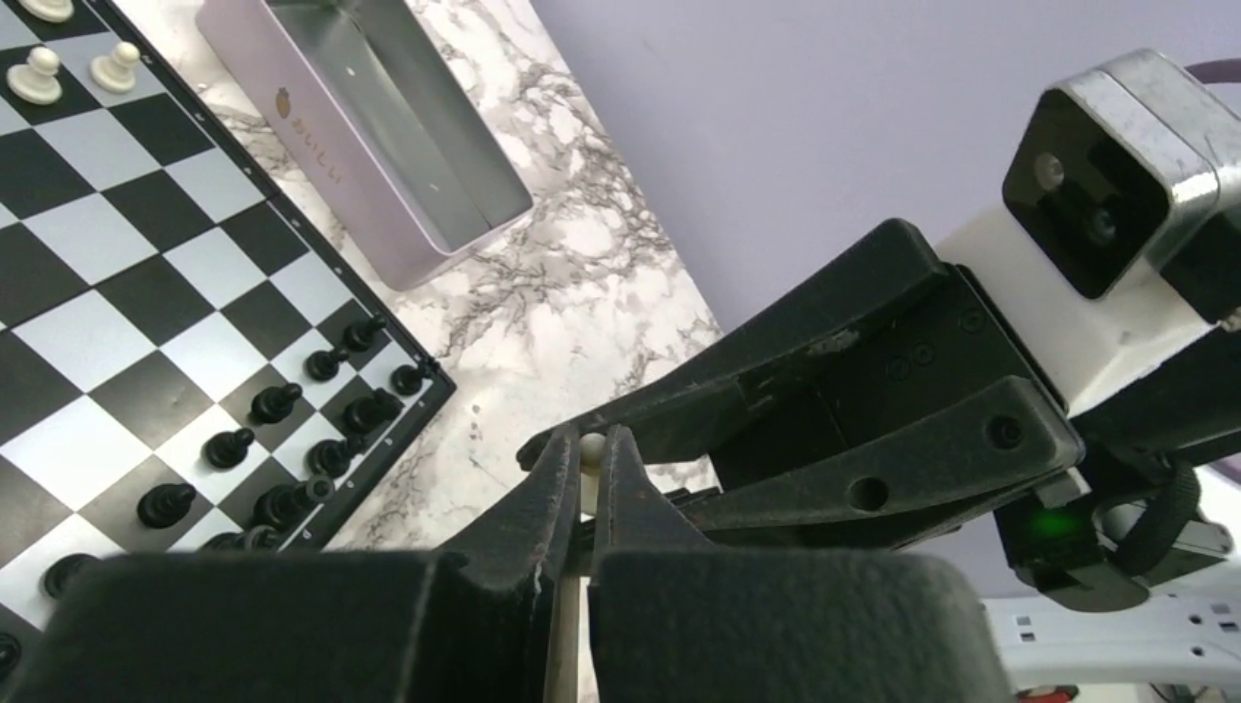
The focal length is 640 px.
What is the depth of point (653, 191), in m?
0.729
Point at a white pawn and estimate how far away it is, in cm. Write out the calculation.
Pixel: (110, 66)
Edges: (109, 92), (119, 43)
Size in pixels = √((119 − 109)² + (92 − 43)²) = 50 px
True size ≈ 2.3 cm
Depth = focal length × true size ÷ size in pixels = 640 × 2.3 ÷ 50 = 29.4 cm
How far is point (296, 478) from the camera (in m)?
0.289
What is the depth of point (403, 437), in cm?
34.1
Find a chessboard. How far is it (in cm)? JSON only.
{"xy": [221, 388], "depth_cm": 27.7}
